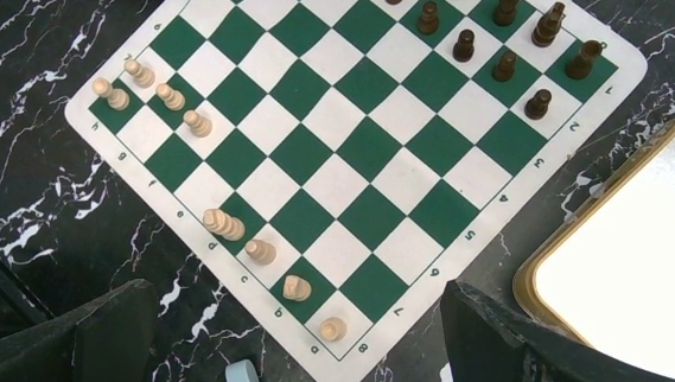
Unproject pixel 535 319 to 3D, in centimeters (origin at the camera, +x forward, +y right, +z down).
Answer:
(35.3, 13.7, 8.9)

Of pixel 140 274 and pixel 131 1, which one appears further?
pixel 131 1

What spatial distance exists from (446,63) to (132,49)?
262mm

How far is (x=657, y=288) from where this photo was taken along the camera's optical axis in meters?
0.35

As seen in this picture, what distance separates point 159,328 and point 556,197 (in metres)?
0.31

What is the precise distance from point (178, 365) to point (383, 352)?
156mm

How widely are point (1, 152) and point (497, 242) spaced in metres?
0.42

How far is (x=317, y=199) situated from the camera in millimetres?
391

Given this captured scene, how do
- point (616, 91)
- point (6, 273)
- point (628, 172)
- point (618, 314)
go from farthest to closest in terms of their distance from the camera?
point (6, 273) > point (616, 91) > point (618, 314) > point (628, 172)

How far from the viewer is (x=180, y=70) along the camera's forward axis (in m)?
0.43

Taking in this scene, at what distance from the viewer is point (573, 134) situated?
0.38m

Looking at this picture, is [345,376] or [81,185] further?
[81,185]

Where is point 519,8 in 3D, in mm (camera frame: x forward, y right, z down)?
(406, 138, -138)

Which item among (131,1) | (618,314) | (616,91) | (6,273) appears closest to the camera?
(618,314)

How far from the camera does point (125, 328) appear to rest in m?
0.12

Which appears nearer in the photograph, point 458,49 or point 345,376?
point 345,376

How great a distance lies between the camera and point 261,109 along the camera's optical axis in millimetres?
414

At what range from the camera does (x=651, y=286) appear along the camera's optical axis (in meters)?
0.35

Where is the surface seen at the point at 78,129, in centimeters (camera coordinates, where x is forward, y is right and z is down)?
(43.2, -21.9, -5.1)

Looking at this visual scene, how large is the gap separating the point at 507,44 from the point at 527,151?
8.5cm

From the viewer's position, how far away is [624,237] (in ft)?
1.17

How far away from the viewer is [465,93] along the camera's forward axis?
39.6 centimetres

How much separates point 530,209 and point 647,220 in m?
0.08
